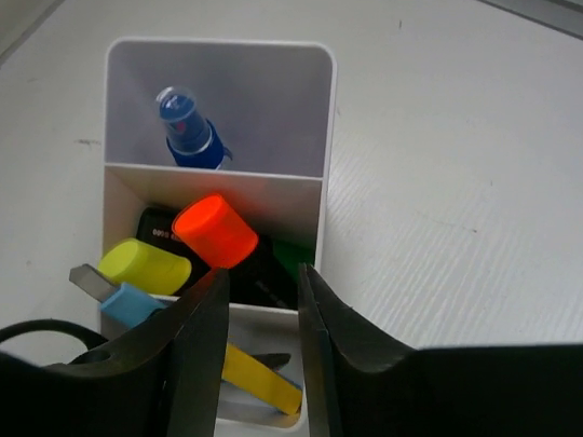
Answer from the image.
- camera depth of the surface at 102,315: 18.0cm.
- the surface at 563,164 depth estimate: 28.8cm.
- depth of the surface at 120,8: 36.1cm.
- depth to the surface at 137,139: 19.0cm.
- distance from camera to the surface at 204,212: 18.2cm.
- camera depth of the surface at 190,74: 18.0cm.
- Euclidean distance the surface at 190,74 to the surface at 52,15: 27.5cm.
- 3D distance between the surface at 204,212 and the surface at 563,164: 24.5cm.
